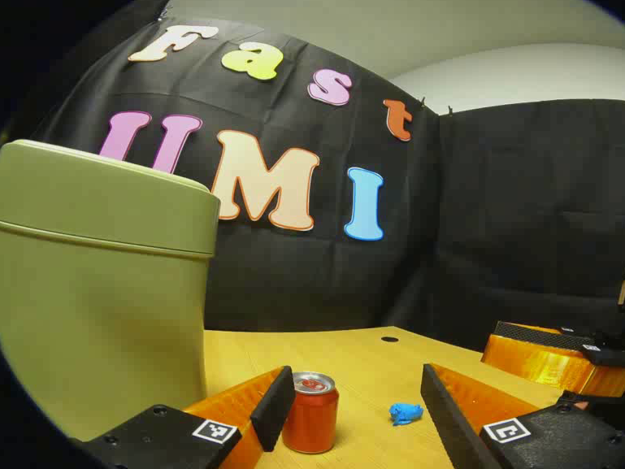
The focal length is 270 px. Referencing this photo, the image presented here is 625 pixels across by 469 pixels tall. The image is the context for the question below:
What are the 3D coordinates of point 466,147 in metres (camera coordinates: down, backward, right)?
(-0.508, -1.052, 0.731)

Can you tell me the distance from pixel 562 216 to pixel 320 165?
0.909 m

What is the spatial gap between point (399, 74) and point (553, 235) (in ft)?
7.927

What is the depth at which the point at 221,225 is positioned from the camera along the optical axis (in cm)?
67.7

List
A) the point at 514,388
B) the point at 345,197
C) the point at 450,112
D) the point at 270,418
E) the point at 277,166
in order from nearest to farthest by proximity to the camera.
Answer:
the point at 270,418
the point at 514,388
the point at 277,166
the point at 345,197
the point at 450,112

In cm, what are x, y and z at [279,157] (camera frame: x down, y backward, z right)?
(-27.0, -77.2, -10.9)

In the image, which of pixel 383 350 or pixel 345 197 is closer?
pixel 383 350

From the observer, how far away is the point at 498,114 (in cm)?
93.0

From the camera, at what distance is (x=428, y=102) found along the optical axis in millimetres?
1355

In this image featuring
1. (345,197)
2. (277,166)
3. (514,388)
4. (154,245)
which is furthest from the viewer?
(345,197)

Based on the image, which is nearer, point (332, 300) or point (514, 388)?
point (514, 388)

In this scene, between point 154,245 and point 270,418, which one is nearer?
point 270,418

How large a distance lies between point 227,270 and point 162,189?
1.950ft

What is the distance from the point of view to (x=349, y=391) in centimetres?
38.4

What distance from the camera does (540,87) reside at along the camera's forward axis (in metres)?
0.829

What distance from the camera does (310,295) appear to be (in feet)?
2.645

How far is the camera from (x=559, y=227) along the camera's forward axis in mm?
618

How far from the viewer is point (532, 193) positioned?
0.735 meters

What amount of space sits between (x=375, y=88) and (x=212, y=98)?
770 mm

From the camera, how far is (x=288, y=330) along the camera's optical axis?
30.49 inches

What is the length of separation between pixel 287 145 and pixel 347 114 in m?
0.333

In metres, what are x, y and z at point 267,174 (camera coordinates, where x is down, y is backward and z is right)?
(-0.202, -0.749, -0.137)

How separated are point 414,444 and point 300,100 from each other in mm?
1074
